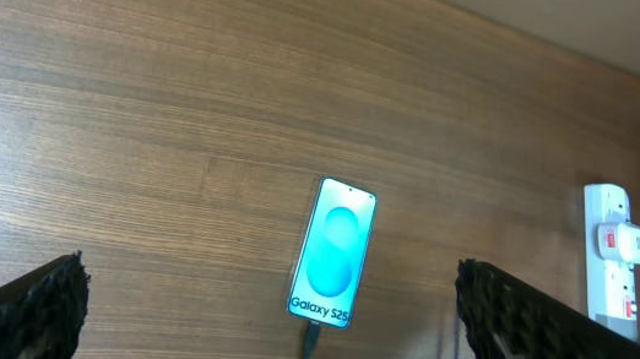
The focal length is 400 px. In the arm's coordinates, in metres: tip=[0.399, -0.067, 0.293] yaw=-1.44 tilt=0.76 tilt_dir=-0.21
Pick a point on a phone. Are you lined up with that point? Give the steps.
Phone: at (330, 265)
Spot straight below the gripper: (181, 249)
Error right in the image ≈ 0.152 m
Error up in the image ≈ -0.016 m
Image right, in the arm's axes = (cos(yaw), sin(yaw)) = (cos(-1.44), sin(-1.44)) = (0.130, -0.991)
Image up, in the arm's axes = (-sin(yaw), cos(yaw)) = (0.991, 0.130)
Move = error right × image right + error up × image up = 0.152 × (0.130, -0.991) + (-0.016) × (0.991, 0.130) = (0.004, -0.153) m
Target = tip + move = (0.399, -0.067) + (0.004, -0.153) = (0.403, -0.220) m
Length of the move = √(0.004² + (-0.153)²) = 0.153 m
Lined up (within 0.02 m)? 0.153 ≥ 0.02, so no
